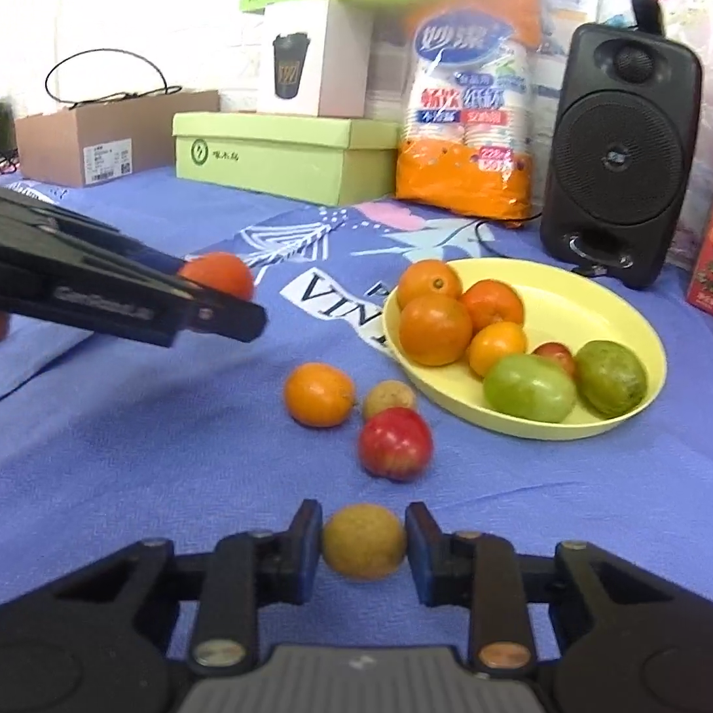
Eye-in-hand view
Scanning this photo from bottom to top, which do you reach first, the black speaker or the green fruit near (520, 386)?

the green fruit

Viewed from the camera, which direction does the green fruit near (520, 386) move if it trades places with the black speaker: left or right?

right

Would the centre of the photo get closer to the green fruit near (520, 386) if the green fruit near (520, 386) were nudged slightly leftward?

yes

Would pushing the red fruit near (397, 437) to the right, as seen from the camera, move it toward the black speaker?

yes

